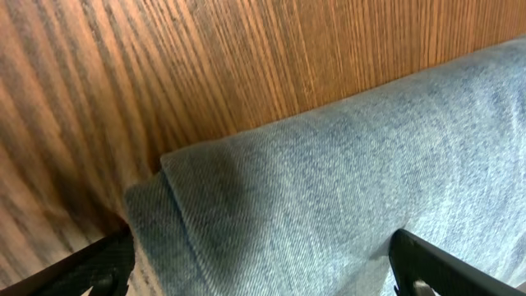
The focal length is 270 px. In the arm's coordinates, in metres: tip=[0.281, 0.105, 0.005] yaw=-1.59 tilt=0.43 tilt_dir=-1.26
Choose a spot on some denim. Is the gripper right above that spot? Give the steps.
Denim: pixel (271, 209)
Where the gripper would land: (261, 243)
Offset right in the picture ~ -0.003 m
Offset up in the picture ~ 0.024 m
Picture right, in the arm's axes = (cos(yaw), sin(yaw)) = (cos(-1.59), sin(-1.59)) = (-0.019, -1.000)
Picture up, in the arm's axes = (-sin(yaw), cos(yaw)) = (1.000, -0.019)
Move = offset right * picture right + offset up * picture up = -0.003 * (-0.019, -1.000) + 0.024 * (1.000, -0.019) = (0.024, 0.003) m
Goal = tip + move = (0.281, 0.105) + (0.024, 0.003) = (0.305, 0.108) m
Length of the move = sqrt(0.024**2 + 0.003**2) = 0.024 m
Lined up (within 0.02 m)? 0.024 >= 0.02, so no
